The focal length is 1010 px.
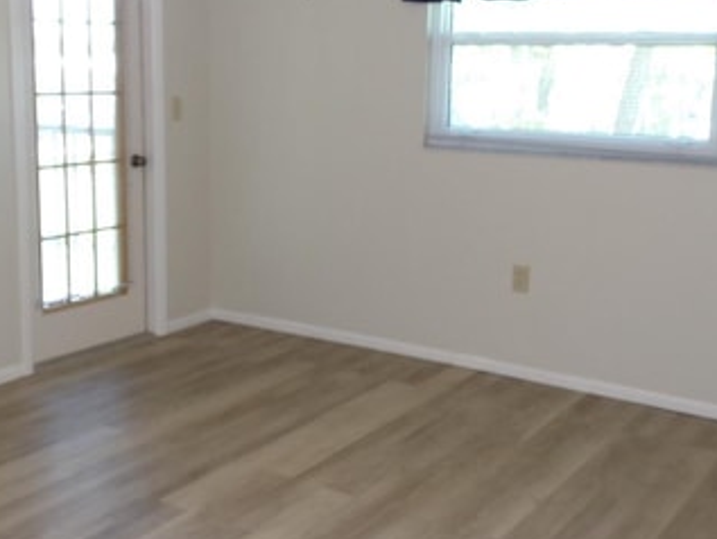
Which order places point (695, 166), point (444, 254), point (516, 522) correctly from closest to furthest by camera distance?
point (516, 522) < point (695, 166) < point (444, 254)

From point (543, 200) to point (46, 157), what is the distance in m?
2.19

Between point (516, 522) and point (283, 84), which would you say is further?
point (283, 84)

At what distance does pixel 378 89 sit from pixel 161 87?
3.52 ft

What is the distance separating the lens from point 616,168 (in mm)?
4169

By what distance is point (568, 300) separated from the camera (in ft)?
14.4

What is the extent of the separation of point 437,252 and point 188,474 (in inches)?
68.8

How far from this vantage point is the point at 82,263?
4746mm

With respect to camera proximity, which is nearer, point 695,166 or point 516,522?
point 516,522

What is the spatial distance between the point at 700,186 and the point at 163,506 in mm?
2350

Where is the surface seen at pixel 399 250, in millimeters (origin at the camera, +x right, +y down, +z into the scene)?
(192, -93, 4829)

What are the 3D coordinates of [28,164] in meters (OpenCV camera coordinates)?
(-1.41, -0.45, 4.27)

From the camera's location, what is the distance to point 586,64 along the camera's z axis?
4199mm

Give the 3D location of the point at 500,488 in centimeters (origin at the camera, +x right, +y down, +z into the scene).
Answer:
(47, 72, 342)

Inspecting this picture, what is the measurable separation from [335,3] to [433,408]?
1.96 meters

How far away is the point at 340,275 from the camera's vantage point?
503 centimetres

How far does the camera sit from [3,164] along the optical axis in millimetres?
4165

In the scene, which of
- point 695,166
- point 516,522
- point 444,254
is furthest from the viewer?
point 444,254

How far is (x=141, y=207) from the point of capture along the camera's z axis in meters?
5.00

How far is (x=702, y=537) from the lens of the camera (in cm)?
310

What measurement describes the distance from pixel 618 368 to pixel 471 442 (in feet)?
2.89

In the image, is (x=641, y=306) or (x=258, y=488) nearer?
(x=258, y=488)

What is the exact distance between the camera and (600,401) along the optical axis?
169 inches
